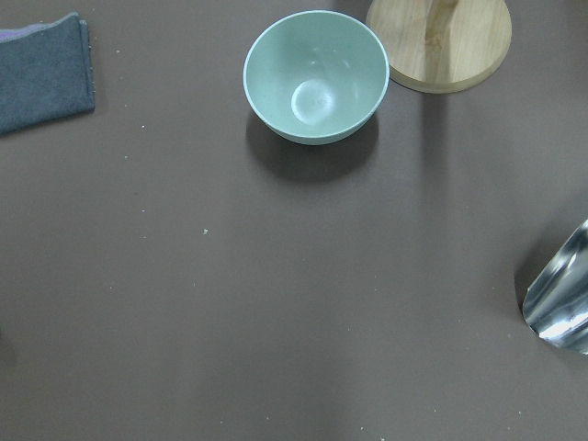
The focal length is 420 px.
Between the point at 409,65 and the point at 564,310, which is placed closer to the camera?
the point at 564,310

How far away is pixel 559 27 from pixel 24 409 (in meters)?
0.65

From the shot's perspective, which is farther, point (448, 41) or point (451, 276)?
point (448, 41)

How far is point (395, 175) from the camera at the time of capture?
0.42m

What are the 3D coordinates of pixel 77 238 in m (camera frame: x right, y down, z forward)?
(-0.221, 0.020, 0.432)

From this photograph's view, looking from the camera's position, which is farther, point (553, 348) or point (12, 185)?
point (12, 185)

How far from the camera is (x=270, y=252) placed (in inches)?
16.17

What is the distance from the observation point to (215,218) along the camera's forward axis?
16.69 inches

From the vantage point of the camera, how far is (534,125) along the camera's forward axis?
0.42 meters

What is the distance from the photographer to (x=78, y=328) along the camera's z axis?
0.41 meters

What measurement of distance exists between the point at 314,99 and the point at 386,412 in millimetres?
303

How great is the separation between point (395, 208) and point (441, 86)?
0.13 metres

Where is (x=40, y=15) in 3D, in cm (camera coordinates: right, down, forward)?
(-30.3, -24.3, 50.4)

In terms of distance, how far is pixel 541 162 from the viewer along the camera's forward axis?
409 mm

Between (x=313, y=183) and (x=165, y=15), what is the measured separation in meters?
0.27

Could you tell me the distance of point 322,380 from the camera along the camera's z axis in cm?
37.8

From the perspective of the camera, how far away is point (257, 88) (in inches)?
16.05

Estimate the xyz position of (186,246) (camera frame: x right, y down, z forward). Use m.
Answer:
(-0.107, 0.027, 0.419)

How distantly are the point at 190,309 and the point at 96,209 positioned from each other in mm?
146

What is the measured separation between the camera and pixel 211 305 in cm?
40.3

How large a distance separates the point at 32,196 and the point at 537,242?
1.657 ft
